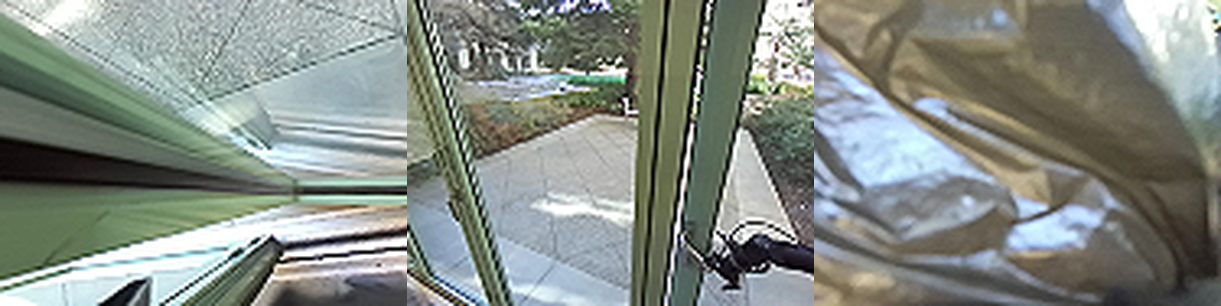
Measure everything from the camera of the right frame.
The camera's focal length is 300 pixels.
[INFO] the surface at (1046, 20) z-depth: 13.1 cm
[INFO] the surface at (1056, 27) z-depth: 13.1 cm
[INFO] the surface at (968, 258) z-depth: 11.5 cm
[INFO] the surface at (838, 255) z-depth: 10.4 cm
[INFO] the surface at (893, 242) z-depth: 11.0 cm
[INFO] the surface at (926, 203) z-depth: 11.8 cm
